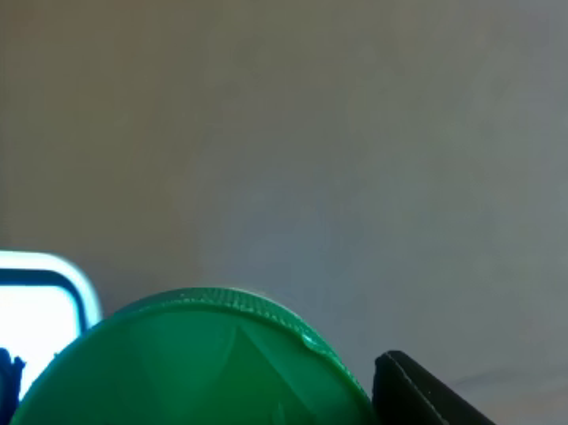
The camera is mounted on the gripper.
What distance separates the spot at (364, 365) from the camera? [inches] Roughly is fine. I'd estimate 9 in.
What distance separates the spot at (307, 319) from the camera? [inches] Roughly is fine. I'd estimate 9 in.
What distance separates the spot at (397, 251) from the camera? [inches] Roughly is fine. I'd estimate 9 in.
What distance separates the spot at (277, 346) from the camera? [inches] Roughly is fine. I'd estimate 3 in.
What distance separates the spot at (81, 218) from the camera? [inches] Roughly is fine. I'd estimate 10 in.
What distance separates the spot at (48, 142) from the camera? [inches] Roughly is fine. I'd estimate 10 in.
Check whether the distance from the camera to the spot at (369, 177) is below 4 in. Nope
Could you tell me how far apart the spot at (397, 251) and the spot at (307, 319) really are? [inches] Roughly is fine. Straight line: 2 in.
